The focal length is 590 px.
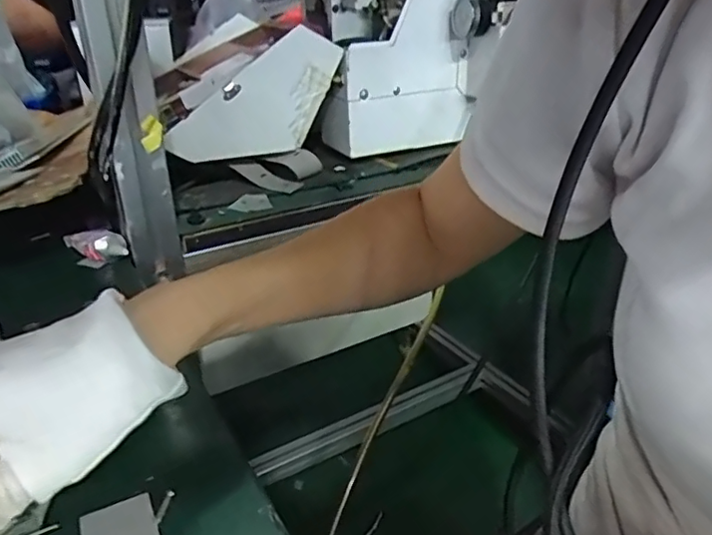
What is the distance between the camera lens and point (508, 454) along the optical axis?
1318 mm

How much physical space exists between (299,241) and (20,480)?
176 mm

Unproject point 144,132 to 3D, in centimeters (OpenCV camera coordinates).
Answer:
(-15.8, -10.1, 43.7)

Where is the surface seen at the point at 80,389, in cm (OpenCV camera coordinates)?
(-11.0, 4.9, 23.3)

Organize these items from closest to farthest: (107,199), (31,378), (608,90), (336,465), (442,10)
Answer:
1. (608,90)
2. (31,378)
3. (107,199)
4. (442,10)
5. (336,465)

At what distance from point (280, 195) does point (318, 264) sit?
10.01 inches

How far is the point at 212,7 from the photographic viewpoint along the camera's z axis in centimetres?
68.3

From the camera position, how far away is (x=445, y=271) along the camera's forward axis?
38.0 cm

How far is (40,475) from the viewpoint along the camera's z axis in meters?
0.229

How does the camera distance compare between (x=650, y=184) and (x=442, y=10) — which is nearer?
(x=650, y=184)

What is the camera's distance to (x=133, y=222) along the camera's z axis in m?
0.467

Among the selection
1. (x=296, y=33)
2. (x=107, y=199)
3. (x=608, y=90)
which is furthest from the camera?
(x=296, y=33)

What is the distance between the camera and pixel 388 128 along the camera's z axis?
628 mm

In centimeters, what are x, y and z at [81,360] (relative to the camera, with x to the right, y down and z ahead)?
(-11.0, 3.7, 23.5)

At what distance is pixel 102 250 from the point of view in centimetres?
46.6

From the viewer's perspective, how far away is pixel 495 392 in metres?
1.286

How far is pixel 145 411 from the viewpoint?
24.9 centimetres

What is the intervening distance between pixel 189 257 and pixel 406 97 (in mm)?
290

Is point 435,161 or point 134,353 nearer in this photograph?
point 134,353

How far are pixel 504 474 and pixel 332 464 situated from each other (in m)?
0.401

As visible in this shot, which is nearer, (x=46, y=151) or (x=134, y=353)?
(x=134, y=353)

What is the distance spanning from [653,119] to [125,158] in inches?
14.58

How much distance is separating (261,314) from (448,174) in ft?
0.475
